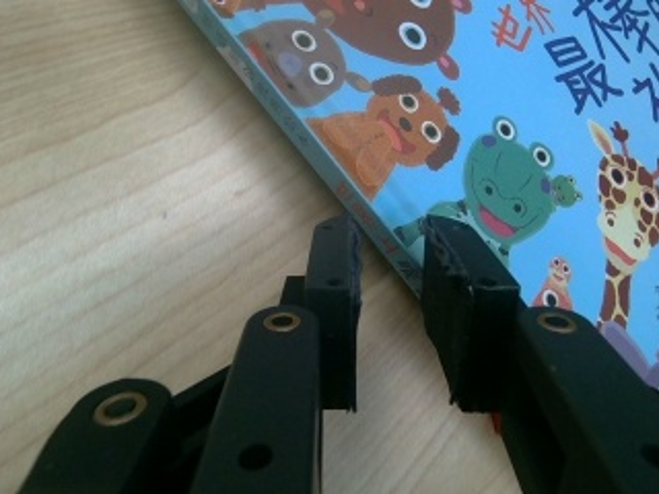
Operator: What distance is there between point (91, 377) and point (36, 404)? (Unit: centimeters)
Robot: 1.1 centimeters
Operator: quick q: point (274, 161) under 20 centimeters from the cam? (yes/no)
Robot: Yes
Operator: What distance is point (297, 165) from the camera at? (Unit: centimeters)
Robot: 12.5 centimeters
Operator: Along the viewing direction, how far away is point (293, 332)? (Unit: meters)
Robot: 0.069 meters
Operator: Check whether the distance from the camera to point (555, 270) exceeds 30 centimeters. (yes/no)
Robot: No
